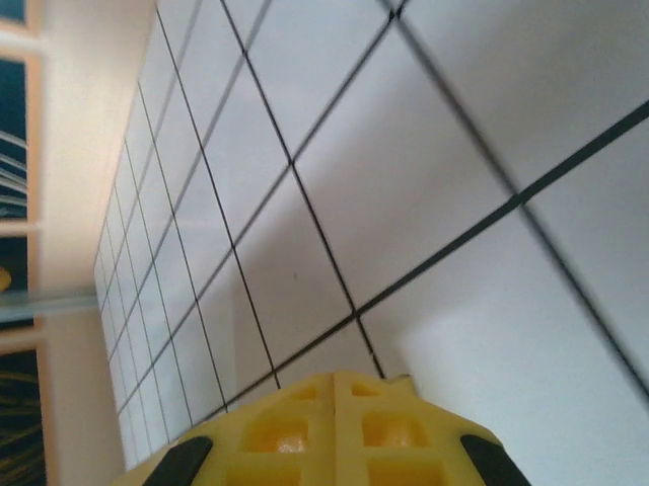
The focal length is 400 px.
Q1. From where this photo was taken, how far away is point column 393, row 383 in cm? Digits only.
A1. 18.6

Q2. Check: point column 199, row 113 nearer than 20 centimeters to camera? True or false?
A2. false

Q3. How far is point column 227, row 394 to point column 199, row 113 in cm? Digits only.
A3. 24.4

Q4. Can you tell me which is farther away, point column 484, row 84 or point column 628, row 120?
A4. point column 484, row 84

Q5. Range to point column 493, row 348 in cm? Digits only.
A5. 14.8

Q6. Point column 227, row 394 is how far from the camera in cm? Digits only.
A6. 33.8

